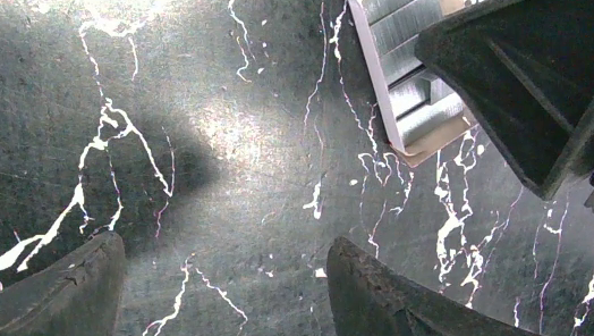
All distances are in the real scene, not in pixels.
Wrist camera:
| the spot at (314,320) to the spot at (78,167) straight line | 0.128 m |
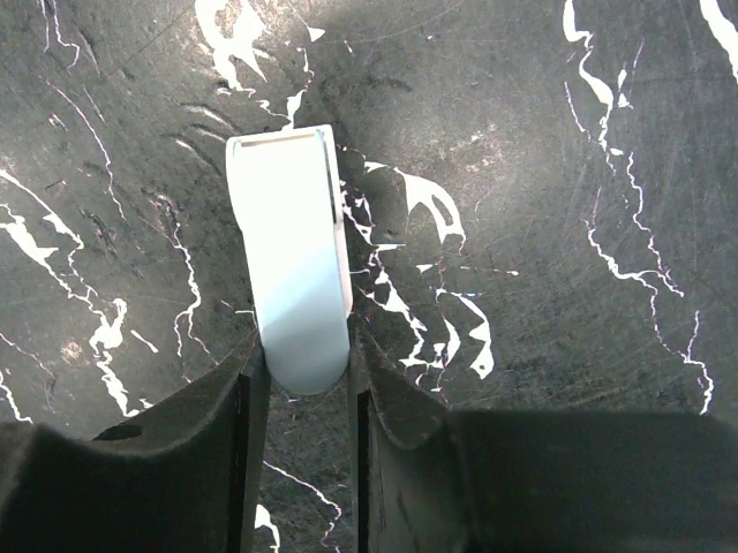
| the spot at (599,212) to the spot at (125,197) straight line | 0.144 m |
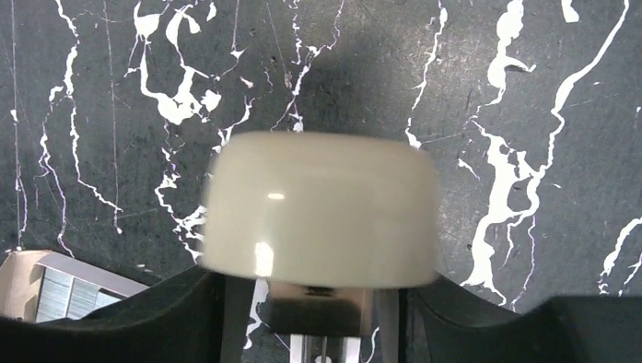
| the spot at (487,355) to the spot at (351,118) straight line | 0.112 m |
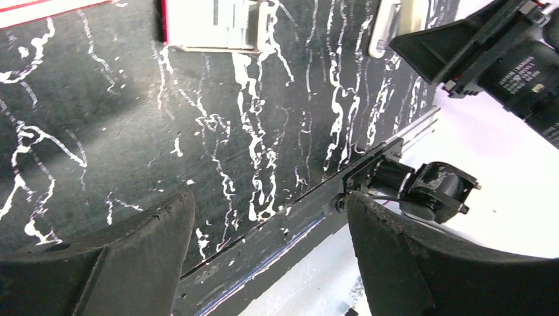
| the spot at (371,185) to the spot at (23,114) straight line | 0.478 m |
